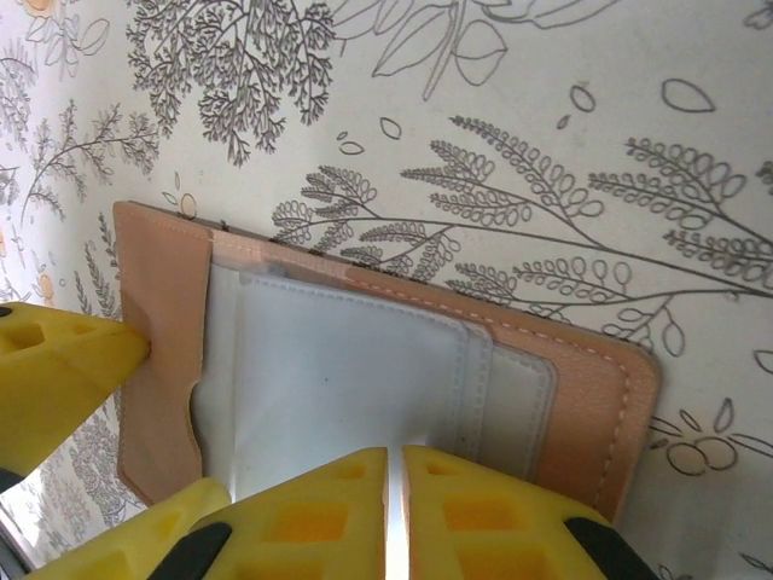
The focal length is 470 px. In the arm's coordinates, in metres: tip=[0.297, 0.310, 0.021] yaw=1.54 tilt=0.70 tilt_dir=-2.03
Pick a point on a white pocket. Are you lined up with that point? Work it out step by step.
White pocket: pixel (352, 376)
Where the gripper would land if it went straight down: (412, 457)
Offset right in the image ≈ -0.014 m
Offset up in the image ≈ 0.016 m
Image right, in the arm's axes = (cos(yaw), sin(yaw)) = (cos(1.54), sin(1.54)) = (0.031, 1.000)
Image up, in the arm's axes = (-sin(yaw), cos(yaw)) = (-1.000, 0.031)
Move = offset right × image right + offset up × image up = -0.014 × (0.031, 1.000) + 0.016 × (-1.000, 0.031) = (-0.016, -0.014) m
Target = tip + move = (0.297, 0.310) + (-0.016, -0.014) = (0.281, 0.296) m
Length of the move = √((-0.016)² + (-0.014)²) = 0.021 m
Lined up (within 0.02 m)? 0.021 ≥ 0.02, so no
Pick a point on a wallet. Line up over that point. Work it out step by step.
Wallet: pixel (604, 412)
Where the gripper would land if it went straight down: (412, 457)
Offset right in the image ≈ 0.036 m
Offset up in the image ≈ 0.019 m
Image right, in the arm's axes = (cos(yaw), sin(yaw)) = (cos(1.54), sin(1.54)) = (0.031, 1.000)
Image up, in the arm's axes = (-sin(yaw), cos(yaw)) = (-1.000, 0.031)
Move = offset right × image right + offset up × image up = 0.036 × (0.031, 1.000) + 0.019 × (-1.000, 0.031) = (-0.018, 0.037) m
Target = tip + move = (0.297, 0.310) + (-0.018, 0.037) = (0.279, 0.347) m
Length of the move = √((-0.018)² + 0.037²) = 0.041 m
Lined up to begin with (within 0.02 m)? 0.041 ≥ 0.02, so no
